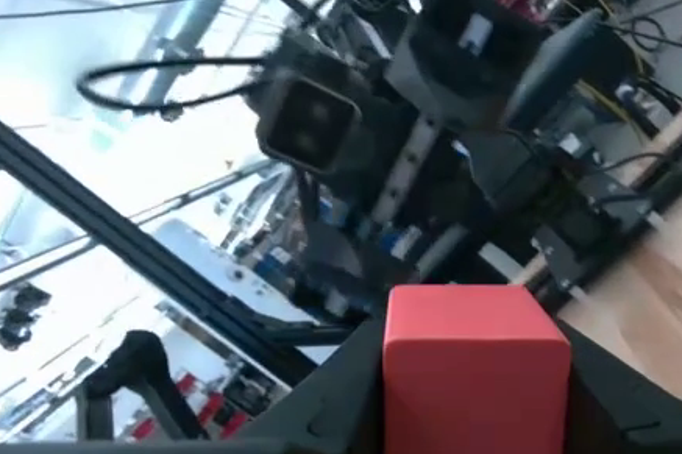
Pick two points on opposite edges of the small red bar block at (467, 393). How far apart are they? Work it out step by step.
Real span ≈ 2.9 cm
Opposite edges: (384, 393), (565, 393)
Span in pixels = 565 − 384 = 181 px
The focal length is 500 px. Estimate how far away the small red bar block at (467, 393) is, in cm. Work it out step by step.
Distance from the camera = focal length × real span ÷ span in pixels = 500 × 2.9 ÷ 181 = 8.0 cm
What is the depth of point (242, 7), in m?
3.96
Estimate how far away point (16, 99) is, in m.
3.23
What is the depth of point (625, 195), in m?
0.54
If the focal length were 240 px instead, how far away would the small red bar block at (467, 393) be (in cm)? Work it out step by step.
Distance from the camera = focal length × real span ÷ span in pixels = 240 × 2.9 ÷ 181 = 3.8 cm
